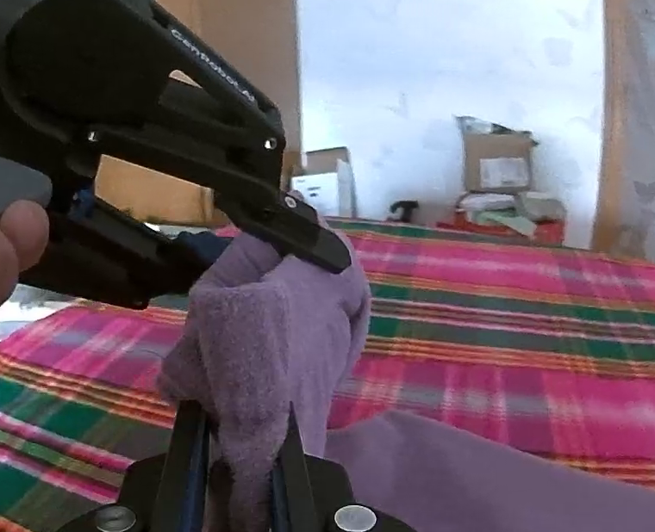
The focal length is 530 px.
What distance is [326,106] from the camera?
1719 millimetres

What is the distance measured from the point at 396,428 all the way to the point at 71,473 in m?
0.20

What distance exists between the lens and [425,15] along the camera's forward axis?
1.48m

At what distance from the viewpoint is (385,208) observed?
1731mm

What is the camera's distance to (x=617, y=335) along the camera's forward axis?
17.72 inches

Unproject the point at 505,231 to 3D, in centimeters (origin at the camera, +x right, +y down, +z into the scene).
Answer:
(45.4, -8.8, 129.6)

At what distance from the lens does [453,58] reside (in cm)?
149.5

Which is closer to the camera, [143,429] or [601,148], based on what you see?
[143,429]

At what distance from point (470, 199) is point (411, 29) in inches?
22.08

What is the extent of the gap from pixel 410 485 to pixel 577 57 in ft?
4.81

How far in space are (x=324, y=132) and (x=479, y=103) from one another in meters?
0.53

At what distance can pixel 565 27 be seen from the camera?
1.32 meters

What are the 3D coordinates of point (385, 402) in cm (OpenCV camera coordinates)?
(4.1, 9.2, 35.3)

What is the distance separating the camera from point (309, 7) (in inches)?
63.77

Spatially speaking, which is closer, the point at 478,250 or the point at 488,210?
the point at 478,250

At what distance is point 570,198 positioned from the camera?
1473 mm

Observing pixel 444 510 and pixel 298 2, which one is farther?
pixel 298 2

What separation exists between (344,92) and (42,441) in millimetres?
1558

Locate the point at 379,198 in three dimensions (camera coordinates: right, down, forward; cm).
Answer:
(17.3, -22.0, 173.2)

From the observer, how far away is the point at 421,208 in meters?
1.68

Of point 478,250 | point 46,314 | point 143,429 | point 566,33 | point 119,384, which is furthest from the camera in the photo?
point 566,33

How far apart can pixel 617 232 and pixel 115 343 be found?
4.922ft

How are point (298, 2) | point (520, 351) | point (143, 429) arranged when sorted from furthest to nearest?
point (298, 2) → point (520, 351) → point (143, 429)
